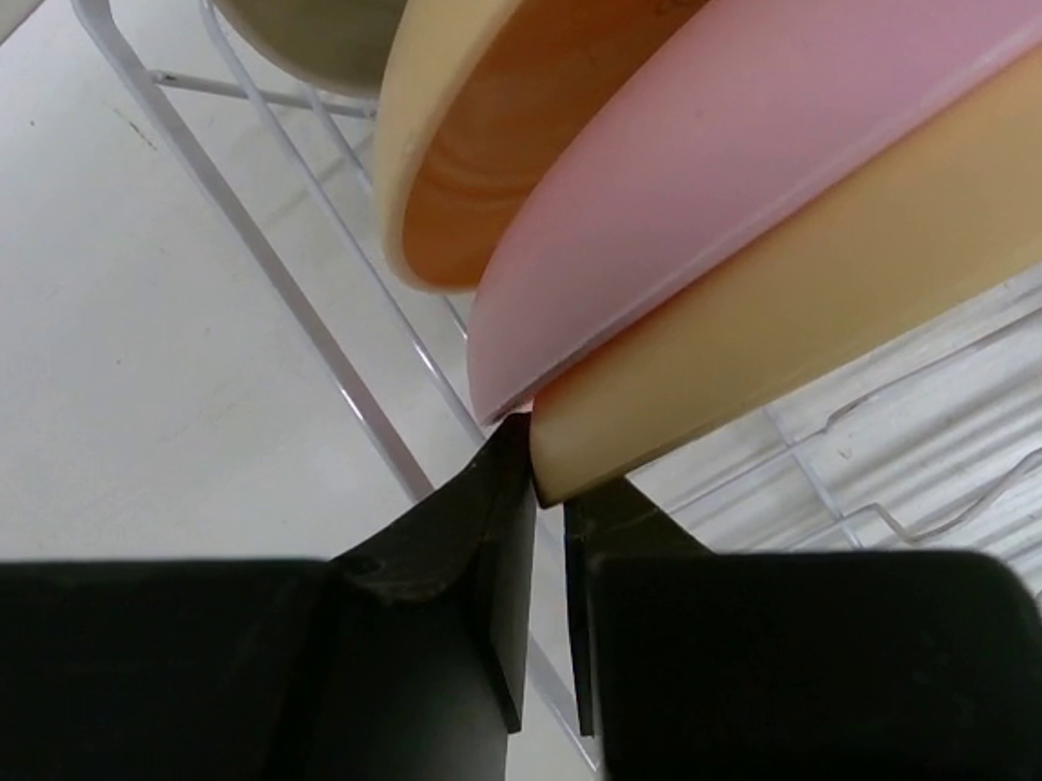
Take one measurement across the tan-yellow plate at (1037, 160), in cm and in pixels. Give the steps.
Physical span ≈ 1.6 cm
Edge pixels: (820, 197), (908, 327)
Span in pixels = sqrt((908 - 820)^2 + (327 - 197)^2) = 157 px
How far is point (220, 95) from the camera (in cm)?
28.2
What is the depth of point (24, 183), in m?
0.303
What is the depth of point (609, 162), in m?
0.084
